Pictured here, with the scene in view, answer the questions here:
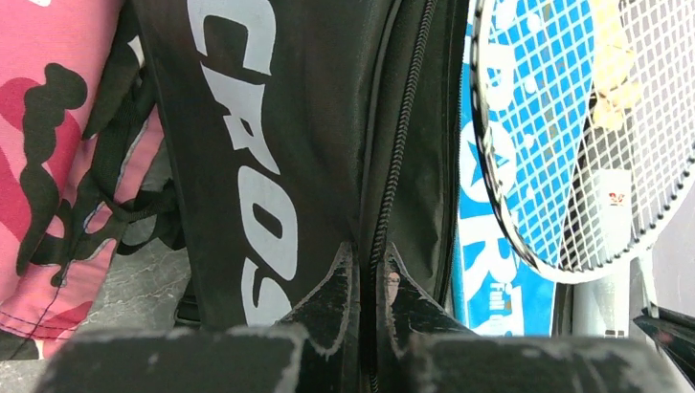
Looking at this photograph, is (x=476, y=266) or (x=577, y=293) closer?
(x=476, y=266)

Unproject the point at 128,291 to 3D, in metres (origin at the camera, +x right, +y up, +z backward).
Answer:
(-0.145, -0.063, -0.284)

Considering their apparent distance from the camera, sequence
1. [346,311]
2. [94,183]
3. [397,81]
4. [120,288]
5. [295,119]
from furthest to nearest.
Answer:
[120,288] → [94,183] → [295,119] → [397,81] → [346,311]

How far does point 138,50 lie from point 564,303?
54.9 cm

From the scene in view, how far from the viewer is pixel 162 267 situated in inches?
11.58

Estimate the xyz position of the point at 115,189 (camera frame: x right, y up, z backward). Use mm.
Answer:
(-143, 4, -266)

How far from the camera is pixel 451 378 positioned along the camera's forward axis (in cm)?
3.1

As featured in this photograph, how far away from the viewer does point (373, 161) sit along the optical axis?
4.44 inches

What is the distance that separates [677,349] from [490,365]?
0.39m

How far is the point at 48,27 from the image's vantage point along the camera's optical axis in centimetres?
22.5

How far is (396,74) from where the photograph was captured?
110 millimetres

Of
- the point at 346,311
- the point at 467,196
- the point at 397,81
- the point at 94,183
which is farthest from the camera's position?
the point at 467,196

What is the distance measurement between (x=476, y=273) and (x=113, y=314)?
328 mm

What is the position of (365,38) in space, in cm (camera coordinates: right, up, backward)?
(0.5, 4.1, -10.9)

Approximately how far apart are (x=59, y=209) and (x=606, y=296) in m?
0.57

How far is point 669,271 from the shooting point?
0.64 meters

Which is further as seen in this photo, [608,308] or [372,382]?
[608,308]

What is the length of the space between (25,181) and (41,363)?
116mm

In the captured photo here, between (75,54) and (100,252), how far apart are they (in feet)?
0.38

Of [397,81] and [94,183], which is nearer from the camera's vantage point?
[397,81]

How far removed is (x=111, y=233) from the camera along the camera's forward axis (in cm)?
26.7

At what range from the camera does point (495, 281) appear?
0.45 m

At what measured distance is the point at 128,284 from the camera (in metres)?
0.28
